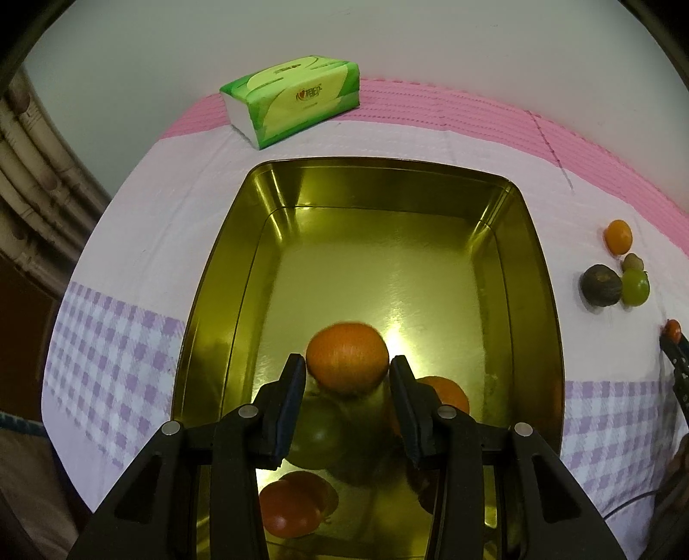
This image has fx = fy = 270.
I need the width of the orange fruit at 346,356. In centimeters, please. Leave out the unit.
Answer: 3.5
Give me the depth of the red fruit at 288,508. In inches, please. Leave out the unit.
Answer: 3.6
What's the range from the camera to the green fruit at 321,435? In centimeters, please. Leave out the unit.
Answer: 10.3
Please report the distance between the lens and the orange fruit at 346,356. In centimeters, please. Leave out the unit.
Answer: 10.1
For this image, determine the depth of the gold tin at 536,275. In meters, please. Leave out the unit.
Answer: 0.114
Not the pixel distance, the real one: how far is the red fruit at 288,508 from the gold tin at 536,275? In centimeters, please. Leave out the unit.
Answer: 17.1
